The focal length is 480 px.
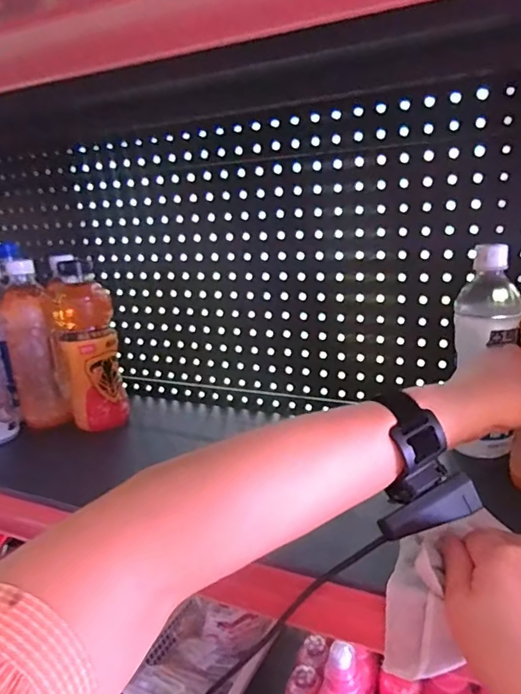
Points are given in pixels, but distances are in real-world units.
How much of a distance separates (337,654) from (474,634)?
29.4cm

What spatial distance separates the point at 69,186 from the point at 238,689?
2.329 feet

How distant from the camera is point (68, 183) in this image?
73.5 cm

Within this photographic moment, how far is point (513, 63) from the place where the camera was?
389 millimetres

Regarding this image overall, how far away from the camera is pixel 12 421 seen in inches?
25.14

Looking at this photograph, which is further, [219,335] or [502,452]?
[502,452]

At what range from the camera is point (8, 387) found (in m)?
0.663

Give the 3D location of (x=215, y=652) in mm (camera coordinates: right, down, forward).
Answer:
(-59, 417, 641)

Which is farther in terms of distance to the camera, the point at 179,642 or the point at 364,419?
the point at 179,642

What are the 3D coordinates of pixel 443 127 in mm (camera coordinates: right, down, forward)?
(186, -221, 482)

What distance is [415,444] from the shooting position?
303 mm

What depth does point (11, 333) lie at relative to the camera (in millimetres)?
633

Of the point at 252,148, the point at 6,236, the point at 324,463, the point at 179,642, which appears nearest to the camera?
the point at 324,463

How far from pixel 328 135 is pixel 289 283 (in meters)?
0.344

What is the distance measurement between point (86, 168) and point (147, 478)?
0.581 m

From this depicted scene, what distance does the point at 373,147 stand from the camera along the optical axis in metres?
0.520

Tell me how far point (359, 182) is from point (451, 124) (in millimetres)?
107

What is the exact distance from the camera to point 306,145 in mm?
556

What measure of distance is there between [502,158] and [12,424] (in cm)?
63.8

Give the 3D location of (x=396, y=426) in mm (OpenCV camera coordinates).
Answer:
(90, 52, 306)

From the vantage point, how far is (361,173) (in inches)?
20.90

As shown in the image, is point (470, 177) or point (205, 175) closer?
point (470, 177)

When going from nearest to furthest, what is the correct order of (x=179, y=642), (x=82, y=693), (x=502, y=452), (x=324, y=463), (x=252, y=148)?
(x=82, y=693) < (x=324, y=463) < (x=502, y=452) < (x=252, y=148) < (x=179, y=642)
